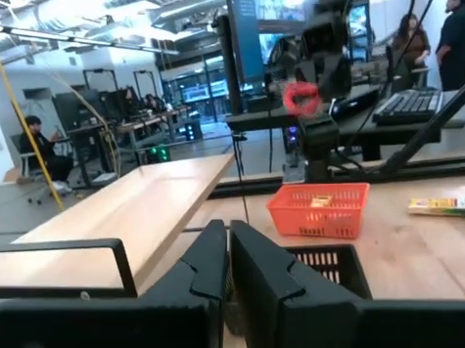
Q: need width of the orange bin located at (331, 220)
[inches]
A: 5.6
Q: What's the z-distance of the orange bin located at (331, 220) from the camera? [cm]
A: 50.4
